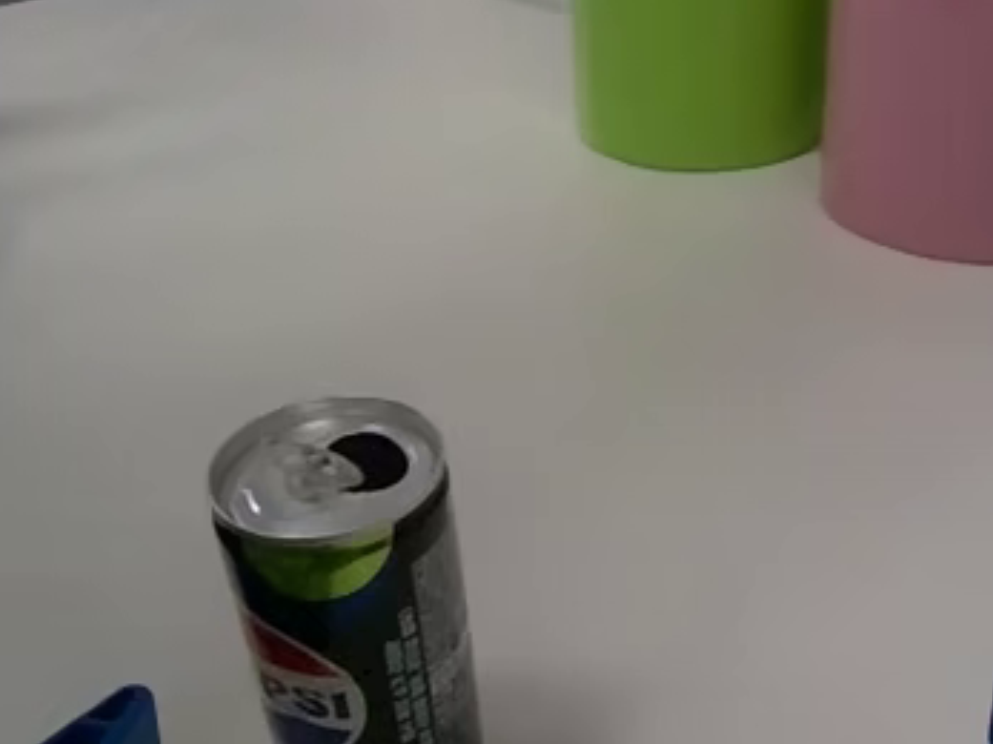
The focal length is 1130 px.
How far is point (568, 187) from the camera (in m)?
0.62
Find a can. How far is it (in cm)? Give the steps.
Location: (344, 619)
Opposite edges: (248, 636), (464, 605)
Apparent size = √((464 - 248)² + (636 - 605)²) = 218 px
True size ≈ 4.9 cm
Distance = focal length × true size / apparent size = 1130 × 4.9 / 218 = 25.4 cm
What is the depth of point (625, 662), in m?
0.33
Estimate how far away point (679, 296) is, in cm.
51.3
